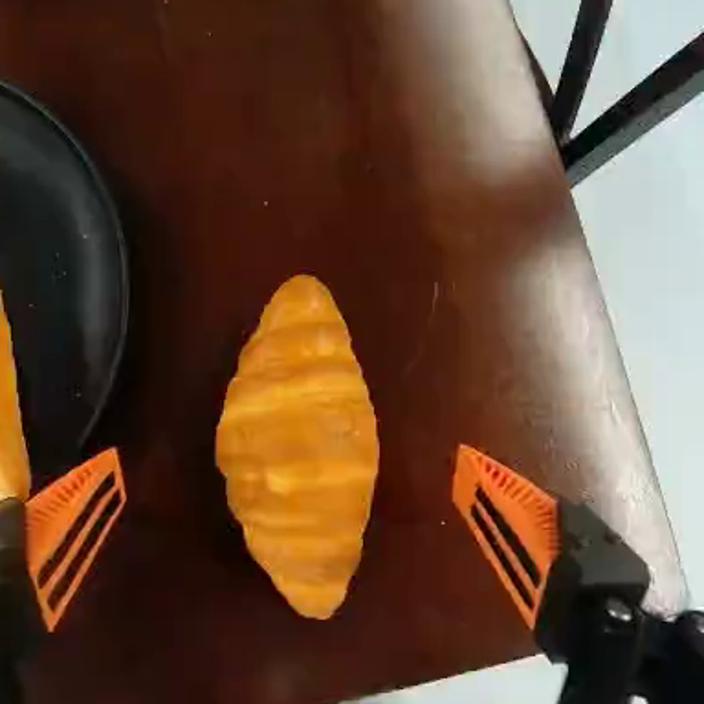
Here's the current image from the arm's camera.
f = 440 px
Question: left or right: which way does the black plate at (x=63, y=257) go to reach the croissant?
Answer: right

Question: Can you confirm whether the croissant is narrower than 40 mm? True or false?
Answer: false

Question: Take the croissant as the reference point: in the frame, is the black plate at (x=63, y=257) up or down from it?
Answer: up

